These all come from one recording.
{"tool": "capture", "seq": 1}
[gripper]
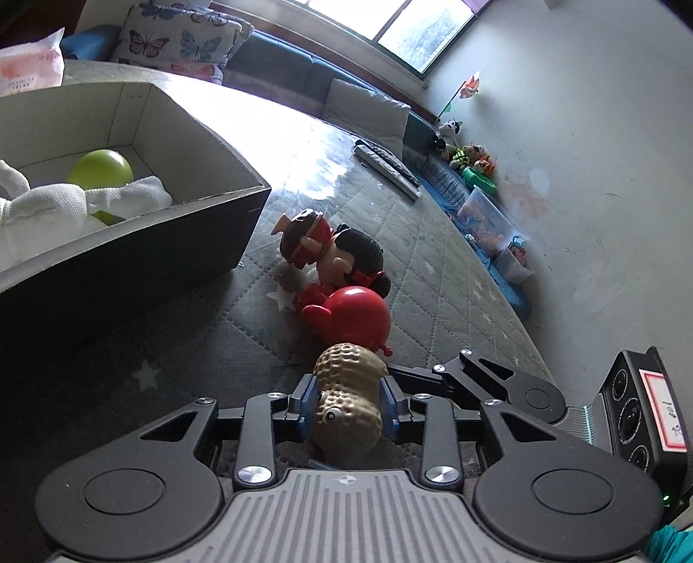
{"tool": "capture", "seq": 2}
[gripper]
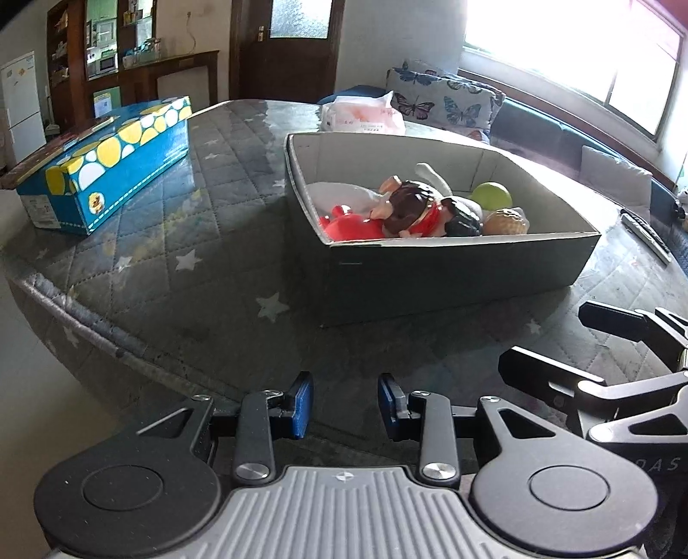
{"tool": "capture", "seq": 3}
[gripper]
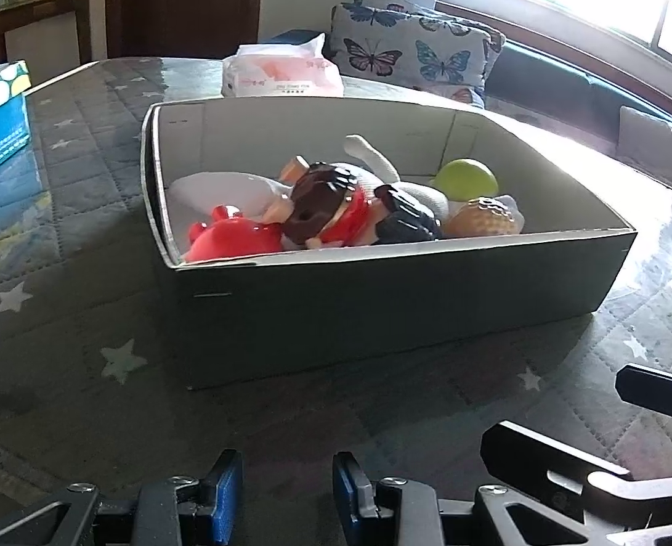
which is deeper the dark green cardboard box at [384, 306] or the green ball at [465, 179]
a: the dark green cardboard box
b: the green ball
b
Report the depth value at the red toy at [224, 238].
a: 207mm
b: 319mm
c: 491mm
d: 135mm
a
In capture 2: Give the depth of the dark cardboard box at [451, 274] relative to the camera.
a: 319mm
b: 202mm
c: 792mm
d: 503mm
b
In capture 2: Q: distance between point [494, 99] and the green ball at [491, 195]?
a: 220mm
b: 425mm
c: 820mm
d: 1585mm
d
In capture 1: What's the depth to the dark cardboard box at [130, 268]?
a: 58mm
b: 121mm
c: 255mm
b
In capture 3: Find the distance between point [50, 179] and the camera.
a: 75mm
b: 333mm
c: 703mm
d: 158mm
b
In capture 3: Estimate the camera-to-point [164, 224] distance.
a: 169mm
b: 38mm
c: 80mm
a
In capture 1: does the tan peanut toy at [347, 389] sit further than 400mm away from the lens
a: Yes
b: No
b
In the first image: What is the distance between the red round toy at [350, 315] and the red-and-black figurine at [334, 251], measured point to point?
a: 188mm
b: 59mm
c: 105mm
b
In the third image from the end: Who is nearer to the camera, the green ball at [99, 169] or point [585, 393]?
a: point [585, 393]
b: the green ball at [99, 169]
b
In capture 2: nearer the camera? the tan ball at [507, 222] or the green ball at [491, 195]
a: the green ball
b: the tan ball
b
